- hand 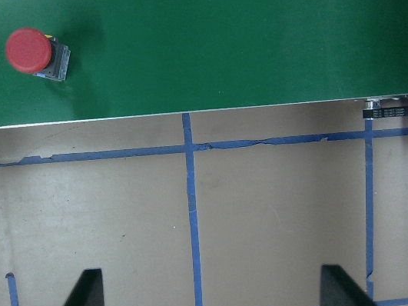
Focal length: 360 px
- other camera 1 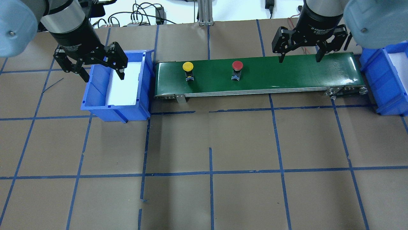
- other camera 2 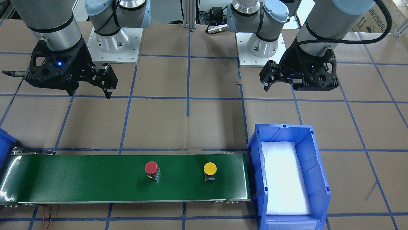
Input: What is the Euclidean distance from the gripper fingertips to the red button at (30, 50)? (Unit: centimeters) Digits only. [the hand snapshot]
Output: 25.3
